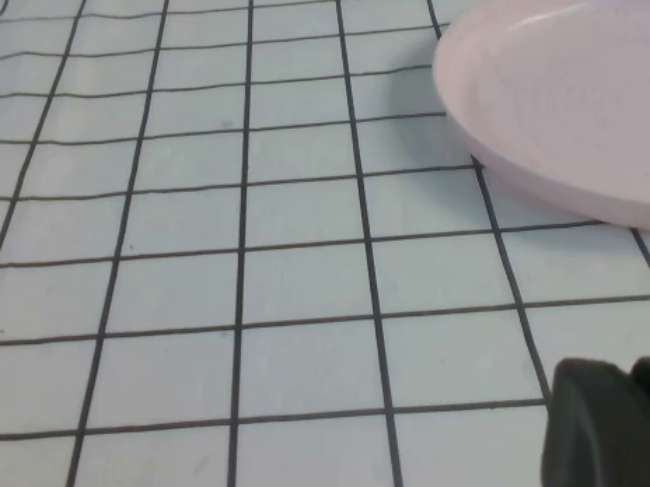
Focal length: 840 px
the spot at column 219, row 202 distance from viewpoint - 34.6 cm.
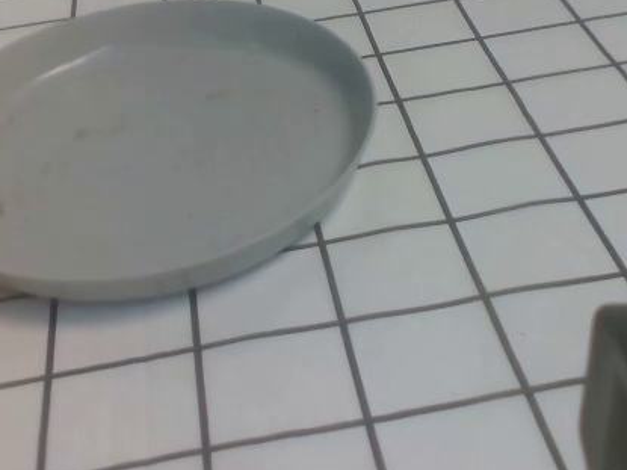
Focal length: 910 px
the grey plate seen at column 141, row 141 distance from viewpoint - 40.3 cm.
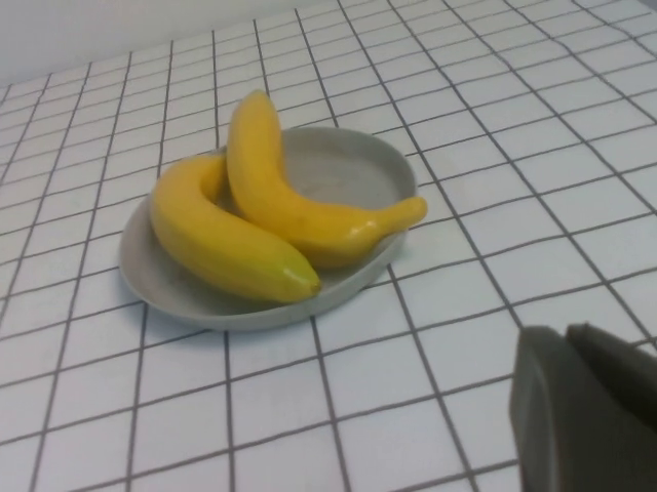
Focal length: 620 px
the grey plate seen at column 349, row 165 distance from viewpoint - 45.5 cm.
